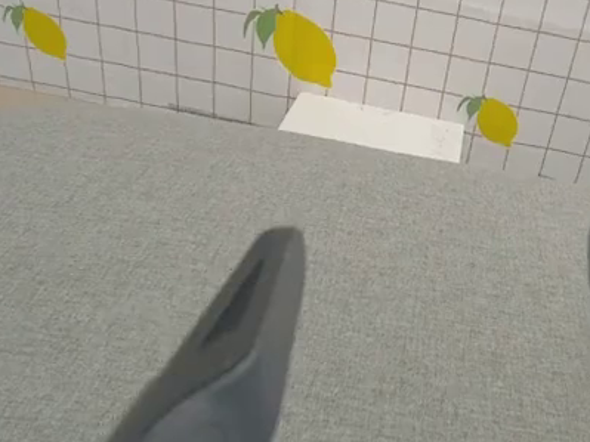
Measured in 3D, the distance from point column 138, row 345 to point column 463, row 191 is 19cm.
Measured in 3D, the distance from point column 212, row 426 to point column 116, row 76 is 98cm.
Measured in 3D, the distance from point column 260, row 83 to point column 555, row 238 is 66cm.
